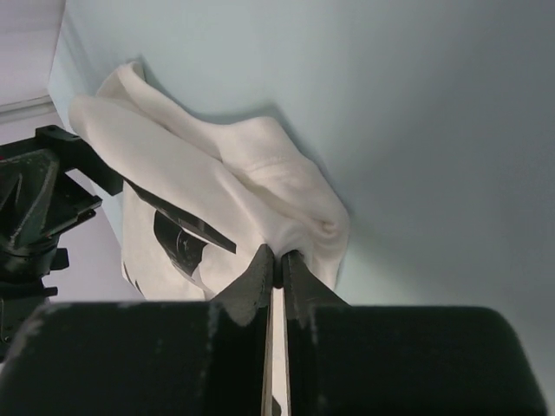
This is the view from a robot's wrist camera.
Does the gap between the lens and point column 104, row 273 exceed 100 cm? Reply YES or NO.
Answer:
NO
Need to know the nearer one: point column 18, row 133 or point column 337, row 252.
Answer:
point column 337, row 252
Please tell me the depth of point column 292, row 128 as seen from the camera. [cm] Leave out the unit.
Answer:
17.5
